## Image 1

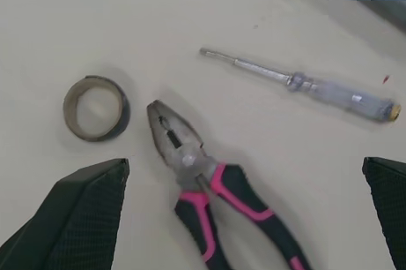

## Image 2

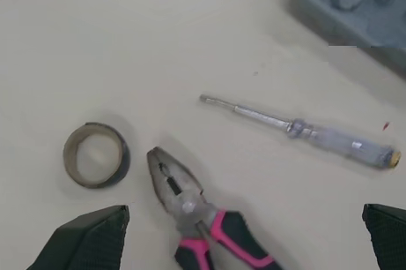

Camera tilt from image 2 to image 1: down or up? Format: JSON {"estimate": "down"}
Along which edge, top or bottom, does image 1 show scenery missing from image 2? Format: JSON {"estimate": "bottom"}
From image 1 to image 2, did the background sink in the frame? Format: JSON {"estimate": "yes"}
